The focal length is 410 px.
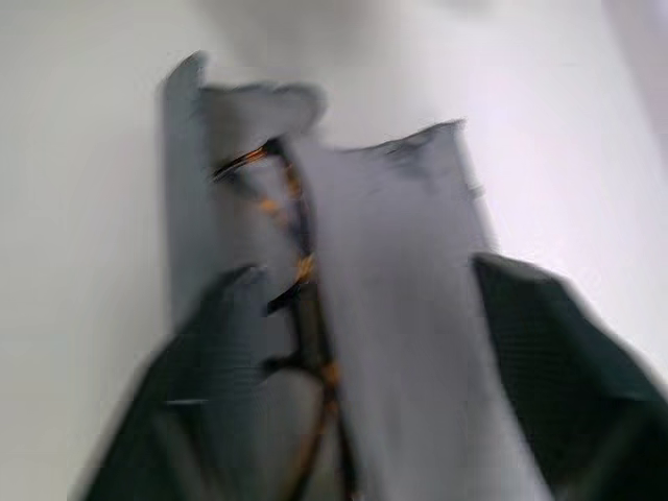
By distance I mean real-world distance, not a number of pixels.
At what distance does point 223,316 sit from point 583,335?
5.9 centimetres

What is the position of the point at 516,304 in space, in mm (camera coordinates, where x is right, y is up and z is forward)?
(37, -11, 80)

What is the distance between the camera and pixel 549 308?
0.226 feet

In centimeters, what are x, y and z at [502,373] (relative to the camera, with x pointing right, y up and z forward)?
(3.7, -2.6, 8.7)

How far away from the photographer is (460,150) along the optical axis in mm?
220

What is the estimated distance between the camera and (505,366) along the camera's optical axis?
0.281ft

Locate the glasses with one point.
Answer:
(304, 268)

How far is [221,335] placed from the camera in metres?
0.069

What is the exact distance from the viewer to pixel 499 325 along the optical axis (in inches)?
3.52

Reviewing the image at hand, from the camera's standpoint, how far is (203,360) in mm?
65

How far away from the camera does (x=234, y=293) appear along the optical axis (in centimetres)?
7.8

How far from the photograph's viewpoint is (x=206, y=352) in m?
0.066
